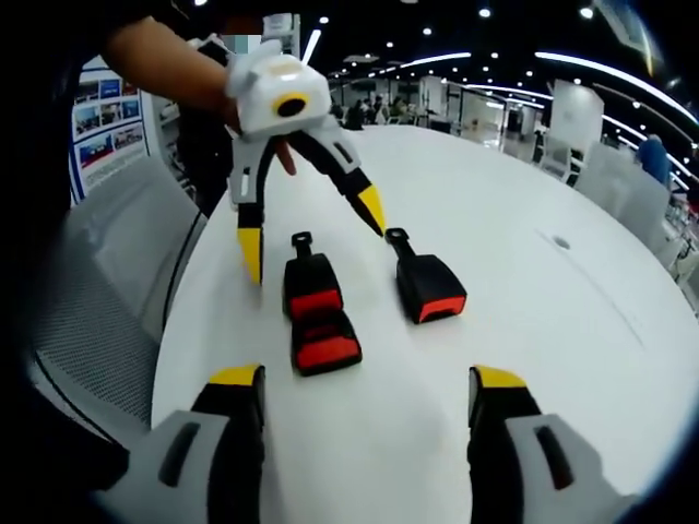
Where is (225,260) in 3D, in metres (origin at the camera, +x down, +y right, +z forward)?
(-0.010, -0.183, 0.283)

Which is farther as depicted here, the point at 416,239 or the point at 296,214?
the point at 296,214

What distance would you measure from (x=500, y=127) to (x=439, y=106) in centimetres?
173.7

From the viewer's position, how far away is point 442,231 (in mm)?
314

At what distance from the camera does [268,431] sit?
127 millimetres

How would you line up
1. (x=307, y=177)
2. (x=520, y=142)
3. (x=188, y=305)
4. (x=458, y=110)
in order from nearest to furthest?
(x=188, y=305) → (x=307, y=177) → (x=520, y=142) → (x=458, y=110)

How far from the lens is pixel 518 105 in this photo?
12.022 feet

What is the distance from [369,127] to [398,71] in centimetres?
548.3

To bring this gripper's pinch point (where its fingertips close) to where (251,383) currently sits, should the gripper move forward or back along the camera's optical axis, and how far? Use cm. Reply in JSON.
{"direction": "back", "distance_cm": 4.9}

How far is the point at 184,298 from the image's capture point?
0.749 feet

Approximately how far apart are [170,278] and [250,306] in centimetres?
17.7

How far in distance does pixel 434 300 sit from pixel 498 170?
0.677 meters

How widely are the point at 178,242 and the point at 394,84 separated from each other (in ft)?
22.419

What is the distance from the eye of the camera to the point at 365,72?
4700 millimetres

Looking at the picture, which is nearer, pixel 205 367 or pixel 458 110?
pixel 205 367

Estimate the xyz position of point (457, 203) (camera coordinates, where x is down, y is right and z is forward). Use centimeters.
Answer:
(-12.0, 18.6, 39.2)

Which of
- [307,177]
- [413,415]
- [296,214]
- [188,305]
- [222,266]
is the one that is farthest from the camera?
[307,177]

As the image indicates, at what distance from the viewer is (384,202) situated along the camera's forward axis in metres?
0.391

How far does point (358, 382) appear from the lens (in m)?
0.160

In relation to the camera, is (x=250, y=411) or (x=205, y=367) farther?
(x=205, y=367)

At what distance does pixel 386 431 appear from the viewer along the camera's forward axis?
129 millimetres

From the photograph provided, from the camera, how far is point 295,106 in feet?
0.460

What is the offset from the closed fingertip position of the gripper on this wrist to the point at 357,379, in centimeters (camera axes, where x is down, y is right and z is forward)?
(2.4, -0.4, 3.7)

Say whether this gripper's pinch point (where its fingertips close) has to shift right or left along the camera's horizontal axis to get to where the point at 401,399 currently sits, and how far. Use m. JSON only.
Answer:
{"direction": "right", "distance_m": 0.028}

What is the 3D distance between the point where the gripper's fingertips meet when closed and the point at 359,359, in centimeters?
4.2

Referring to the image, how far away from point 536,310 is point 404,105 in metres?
6.477

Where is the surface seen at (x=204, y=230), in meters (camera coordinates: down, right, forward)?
(-0.069, -0.283, 0.357)
